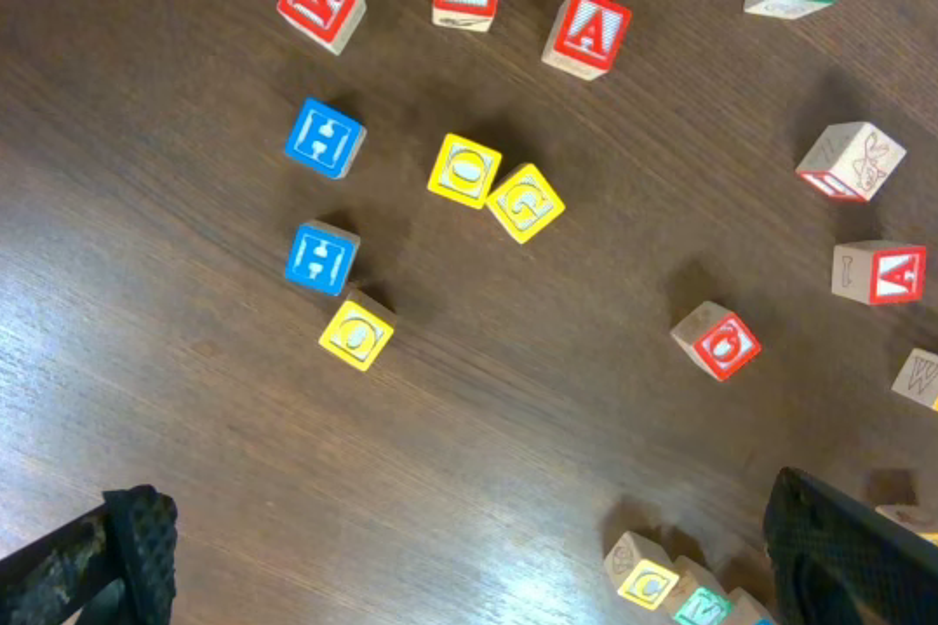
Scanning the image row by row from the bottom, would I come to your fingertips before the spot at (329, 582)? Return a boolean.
False.
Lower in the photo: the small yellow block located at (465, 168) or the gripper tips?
In the photo, the gripper tips appear lower than the small yellow block located at (465, 168).
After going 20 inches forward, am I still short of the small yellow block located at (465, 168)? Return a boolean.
False
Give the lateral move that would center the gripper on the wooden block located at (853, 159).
About 8.3 inches to the right.
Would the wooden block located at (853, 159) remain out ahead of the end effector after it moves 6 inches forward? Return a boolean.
True
